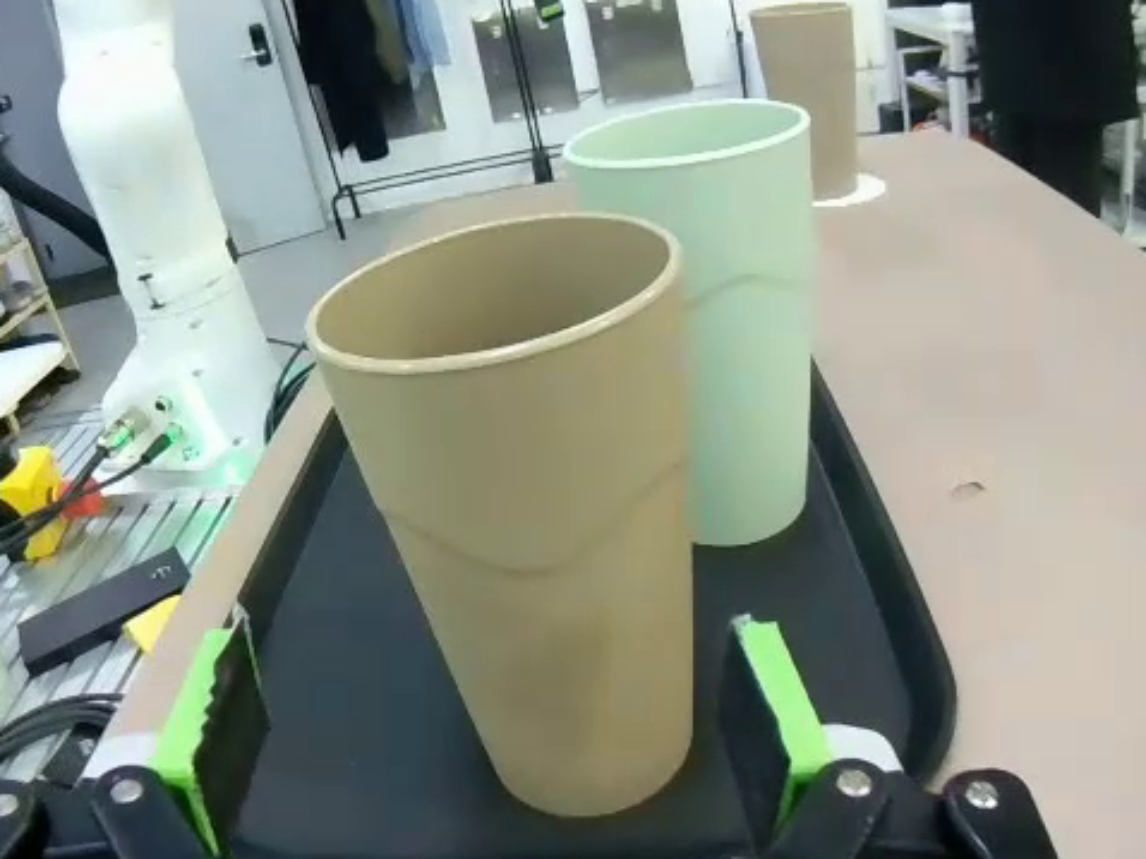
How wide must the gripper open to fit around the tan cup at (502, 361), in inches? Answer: 2.7 inches
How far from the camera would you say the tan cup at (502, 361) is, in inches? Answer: 6.2 inches
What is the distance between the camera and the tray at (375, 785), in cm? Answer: 26.2 centimetres
